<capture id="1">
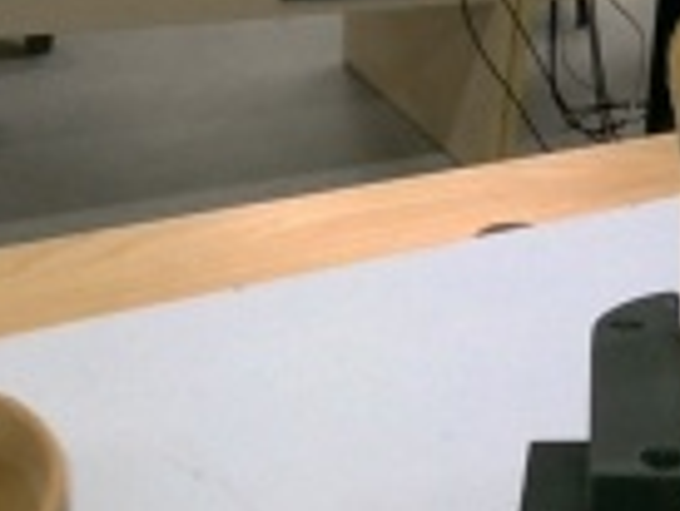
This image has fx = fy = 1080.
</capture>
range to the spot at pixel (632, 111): 2.01 metres
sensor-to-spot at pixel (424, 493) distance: 0.35 metres
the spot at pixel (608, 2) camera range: 1.90 metres
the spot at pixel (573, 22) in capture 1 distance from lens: 1.88 metres
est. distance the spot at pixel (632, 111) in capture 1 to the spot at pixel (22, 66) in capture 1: 1.10 metres
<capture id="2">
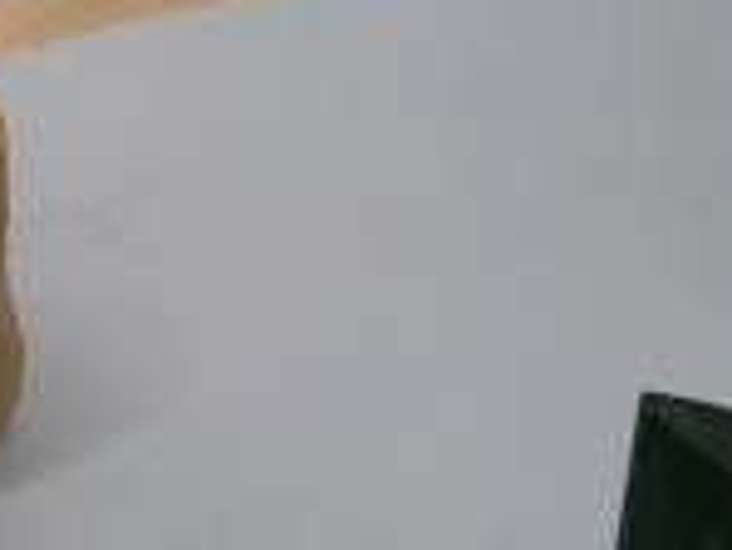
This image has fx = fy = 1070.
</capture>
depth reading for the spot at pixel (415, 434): 0.28 metres
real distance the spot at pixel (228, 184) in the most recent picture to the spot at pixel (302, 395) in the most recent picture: 0.10 metres
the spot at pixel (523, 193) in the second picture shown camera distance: 0.38 metres
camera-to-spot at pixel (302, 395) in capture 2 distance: 0.28 metres
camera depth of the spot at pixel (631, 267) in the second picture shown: 0.36 metres
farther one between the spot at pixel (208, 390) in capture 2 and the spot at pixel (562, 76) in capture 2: the spot at pixel (562, 76) in capture 2
